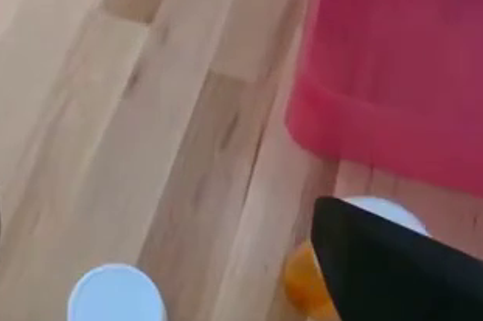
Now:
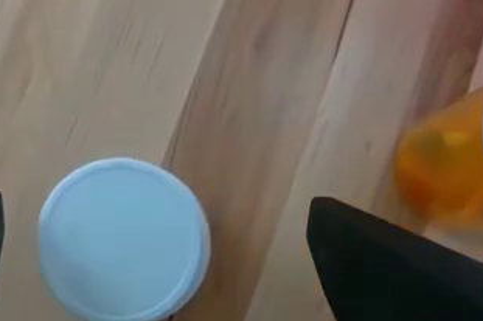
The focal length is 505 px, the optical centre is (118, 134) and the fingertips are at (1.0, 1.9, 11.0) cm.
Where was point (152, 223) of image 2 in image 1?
[135, 303]
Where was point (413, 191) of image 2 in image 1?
[296, 295]
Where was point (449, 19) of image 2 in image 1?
[311, 183]
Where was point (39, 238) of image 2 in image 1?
[68, 315]
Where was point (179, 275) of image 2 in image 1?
out of view
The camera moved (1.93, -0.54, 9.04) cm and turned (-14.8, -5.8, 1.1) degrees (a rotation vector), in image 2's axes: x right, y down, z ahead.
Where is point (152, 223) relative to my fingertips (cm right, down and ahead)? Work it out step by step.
In image 1: (135, 303)
Lens distortion: small
With the camera's turn undone = (135, 303) rotated by (14.8, 5.8, -1.1) degrees = (187, 167)
Parallax in y = 167 - 223 = -56 px
Pixels from centre = 167 - 134 = 33 px
Depth = (focal length * move down - pixels from centre * move ahead) / parallax = (505 * (-0.54) - 33 * 9.04) / (-56) = (-272.7 - 298.32) / (-56) = -571.02 / (-56) = 10.2 cm
Right of the camera = (x - centre x) * depth / focal length = (152 - 118) * 10.2 / 505 = 0.7 cm
Down from the camera = (y - centre y) * depth / focal length = (223 - 134) * 10.2 / 505 = 1.8 cm
Offset = (right, down, depth) - fingertips = (0.7, 1.8, 10.2) - (1.0, 1.9, 11.0) = (-0.3, -0.1, -0.8) cm
Would the fingertips close on that exact spot? yes
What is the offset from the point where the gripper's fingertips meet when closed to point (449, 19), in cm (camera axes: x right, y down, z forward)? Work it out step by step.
In image 1: (311, 183)
Lens distortion: small
With the camera's turn undone = (311, 183) rotated by (14.8, 5.8, -1.1) degrees = (374, 46)
Parallax in x = 374 - 449 = -75 px
Pixels from centre = 374 - 118 = 256 px
Depth = (focal length * move right - pixels from centre * move ahead) / parallax = (505 * 1.93 - 256 * 9.04) / (-75) = (974.65 - 2314.24) / (-75) = -1339.59 / (-75) = 17.9 cm
Right of the camera: about 11.9 cm
Down from the camera: about -4.1 cm
Offset = (right, down, depth) - fingertips = (11.9, -4.1, 17.9) - (1.0, 1.9, 11.0) = (10.9, -6.0, 6.9) cm
Would the fingertips close on that exact spot? no
